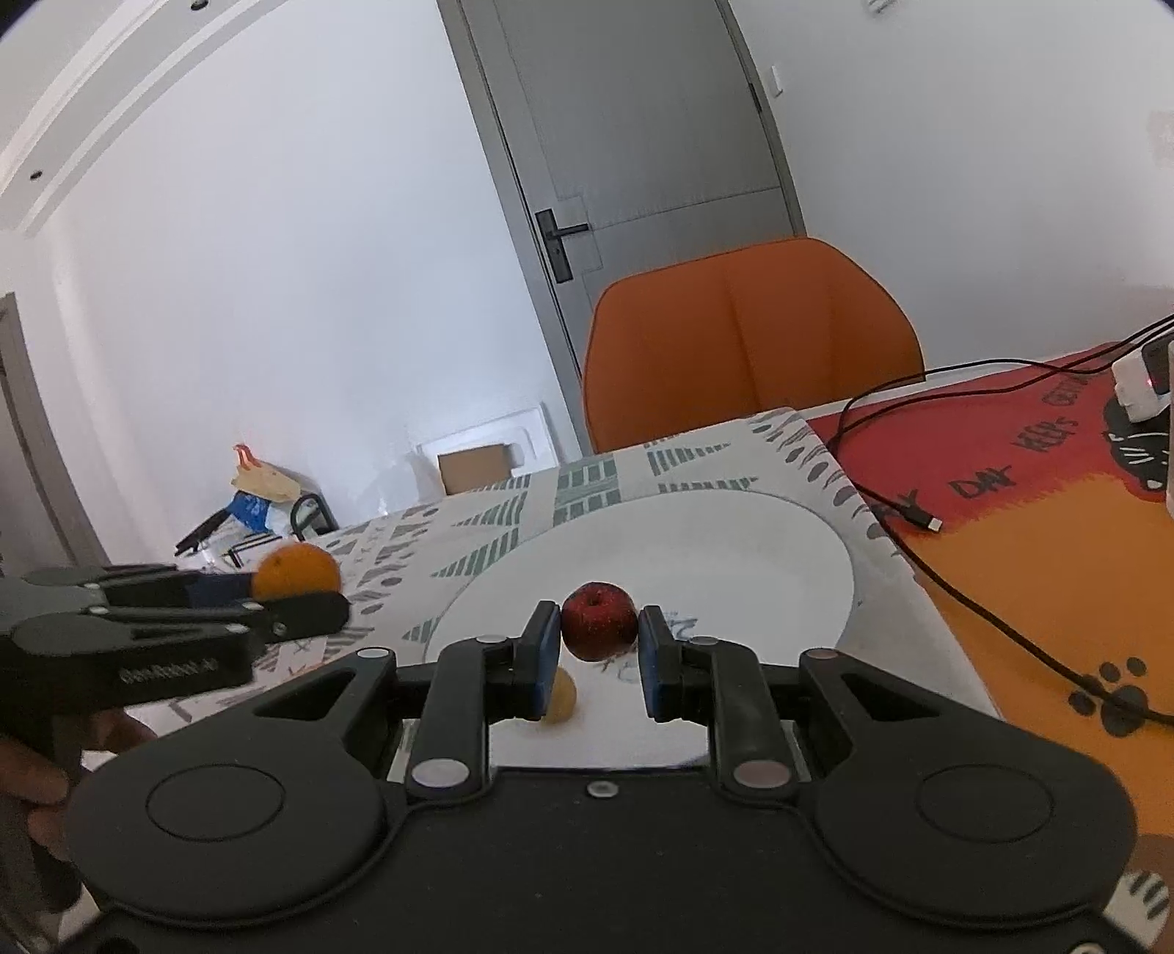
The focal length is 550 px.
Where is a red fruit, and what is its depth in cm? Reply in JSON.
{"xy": [596, 614], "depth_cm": 12.9}
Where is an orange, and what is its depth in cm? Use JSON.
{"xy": [295, 568], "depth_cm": 20.4}
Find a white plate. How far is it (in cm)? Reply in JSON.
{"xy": [739, 568], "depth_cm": 27.6}
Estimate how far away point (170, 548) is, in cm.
199.9
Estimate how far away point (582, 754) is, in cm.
20.3
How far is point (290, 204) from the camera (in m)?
1.477
